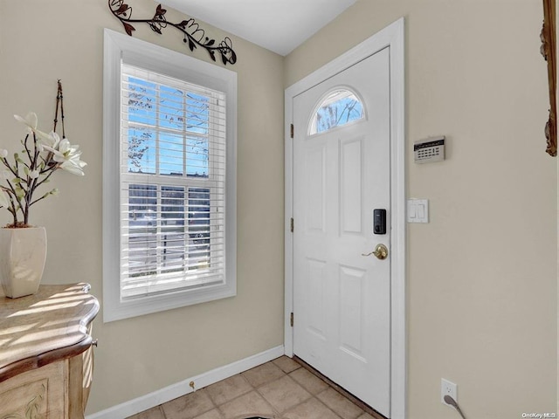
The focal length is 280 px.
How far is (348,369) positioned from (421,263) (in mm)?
905

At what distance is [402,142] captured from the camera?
4.99ft

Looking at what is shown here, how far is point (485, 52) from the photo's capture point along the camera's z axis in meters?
1.24

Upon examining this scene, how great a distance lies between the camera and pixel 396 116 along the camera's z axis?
61.0 inches

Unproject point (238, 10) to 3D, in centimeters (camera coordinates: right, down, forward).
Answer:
(-27, -131, 186)

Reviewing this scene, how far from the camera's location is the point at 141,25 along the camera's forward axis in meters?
1.72

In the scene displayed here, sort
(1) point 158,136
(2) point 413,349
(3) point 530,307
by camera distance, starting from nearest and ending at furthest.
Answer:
(3) point 530,307 < (2) point 413,349 < (1) point 158,136

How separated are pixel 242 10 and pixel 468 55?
54.6 inches

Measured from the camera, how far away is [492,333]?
1223mm

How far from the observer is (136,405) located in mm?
1680

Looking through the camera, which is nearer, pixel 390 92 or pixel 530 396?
pixel 530 396

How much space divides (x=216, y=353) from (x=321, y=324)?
0.79m

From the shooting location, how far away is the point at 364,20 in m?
1.73

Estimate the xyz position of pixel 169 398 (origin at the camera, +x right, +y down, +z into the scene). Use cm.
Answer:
(-70, 121, 180)

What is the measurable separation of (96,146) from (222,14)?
3.91 ft

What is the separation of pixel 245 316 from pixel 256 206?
851 mm

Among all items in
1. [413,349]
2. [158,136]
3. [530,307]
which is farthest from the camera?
[158,136]

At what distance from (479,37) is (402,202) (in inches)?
31.9

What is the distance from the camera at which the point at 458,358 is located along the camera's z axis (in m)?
1.32

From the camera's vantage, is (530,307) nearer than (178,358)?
Yes

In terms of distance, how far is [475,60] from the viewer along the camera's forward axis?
1271 mm

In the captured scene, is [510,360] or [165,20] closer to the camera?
[510,360]

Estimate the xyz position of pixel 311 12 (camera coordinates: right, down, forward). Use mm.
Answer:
(213, -1313, 1876)
